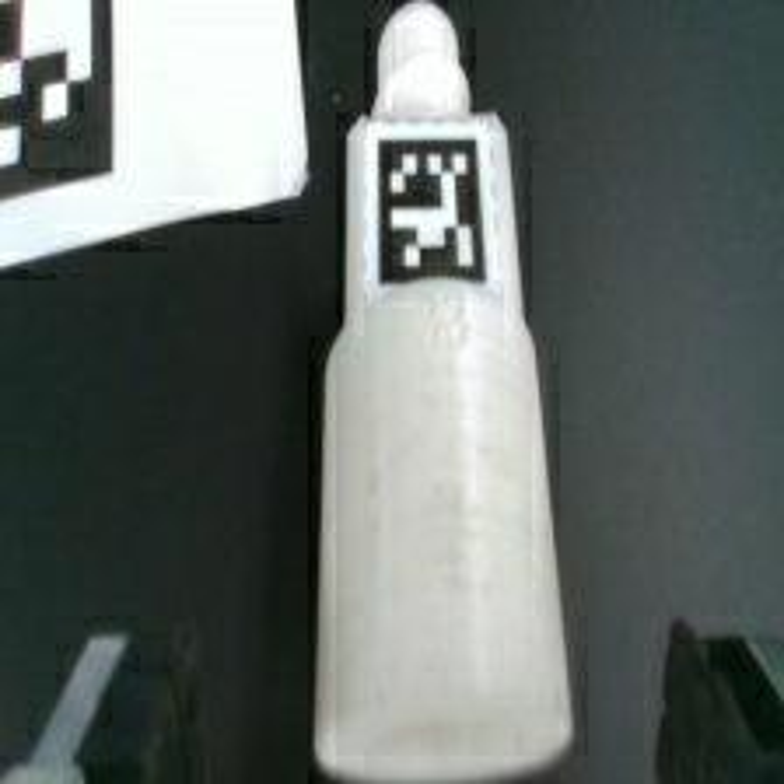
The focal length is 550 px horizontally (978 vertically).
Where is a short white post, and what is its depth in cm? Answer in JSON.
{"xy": [439, 439], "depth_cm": 8.5}
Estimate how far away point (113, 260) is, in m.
0.136
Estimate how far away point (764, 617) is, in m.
0.125
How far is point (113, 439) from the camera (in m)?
0.128
